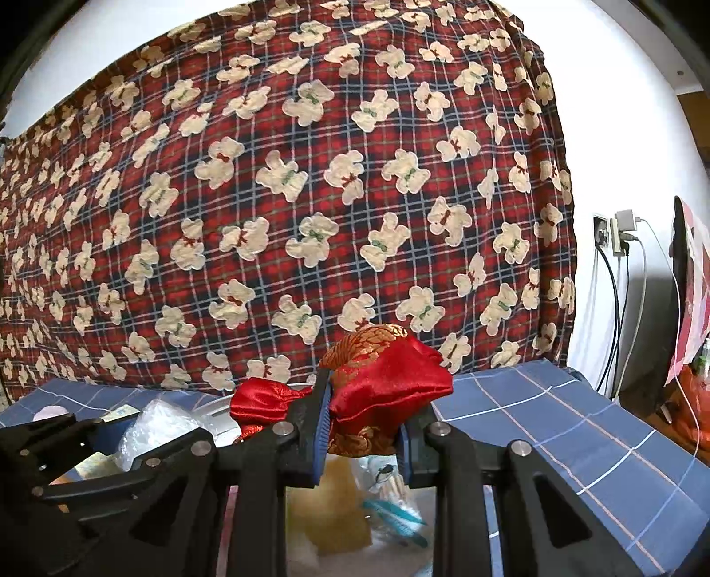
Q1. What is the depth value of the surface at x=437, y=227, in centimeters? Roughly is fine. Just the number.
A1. 39

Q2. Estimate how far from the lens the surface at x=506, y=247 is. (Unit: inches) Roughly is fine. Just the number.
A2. 16

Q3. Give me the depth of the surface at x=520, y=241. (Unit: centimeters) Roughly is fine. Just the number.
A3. 40

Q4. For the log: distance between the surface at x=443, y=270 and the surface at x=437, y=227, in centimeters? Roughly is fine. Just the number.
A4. 7

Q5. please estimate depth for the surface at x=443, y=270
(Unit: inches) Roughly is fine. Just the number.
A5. 16

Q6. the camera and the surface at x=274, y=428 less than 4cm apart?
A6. No

